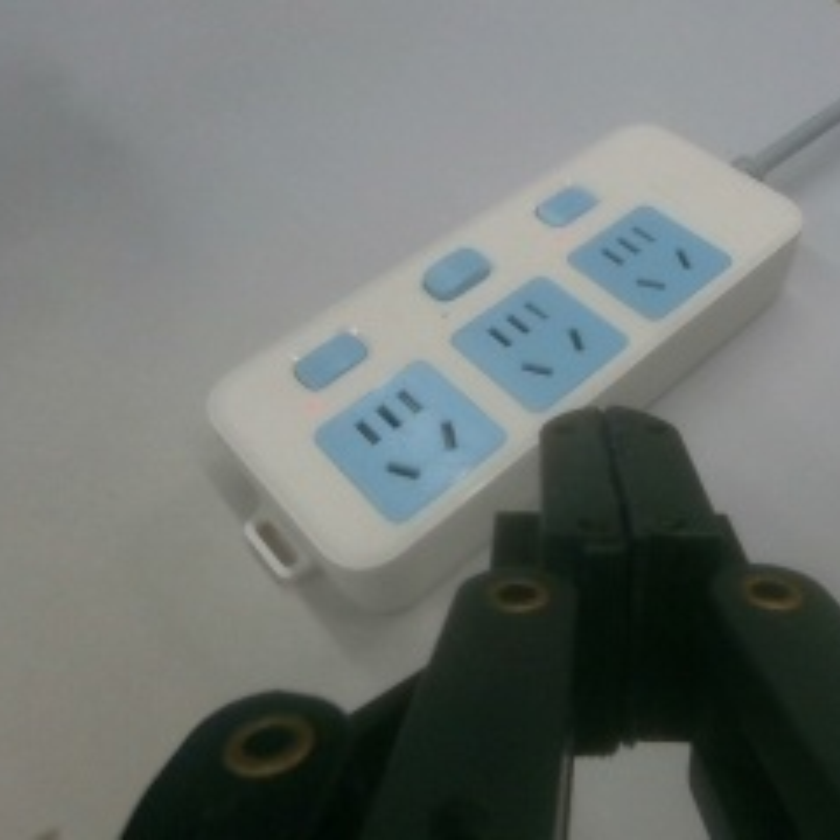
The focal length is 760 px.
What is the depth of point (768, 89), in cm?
30.2
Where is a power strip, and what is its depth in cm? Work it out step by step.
Pixel: (568, 302)
Edges: (253, 543), (725, 164)
Span in the image = √((725 - 253)² + (543 - 164)²) = 605 px
True span ≈ 17.5 cm
Depth = focal length · true span / span in the image = 760 · 17.5 / 605 = 22.0 cm
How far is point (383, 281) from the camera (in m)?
0.21
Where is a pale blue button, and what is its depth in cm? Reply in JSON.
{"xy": [341, 351], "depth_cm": 19.2}
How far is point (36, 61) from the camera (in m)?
0.32
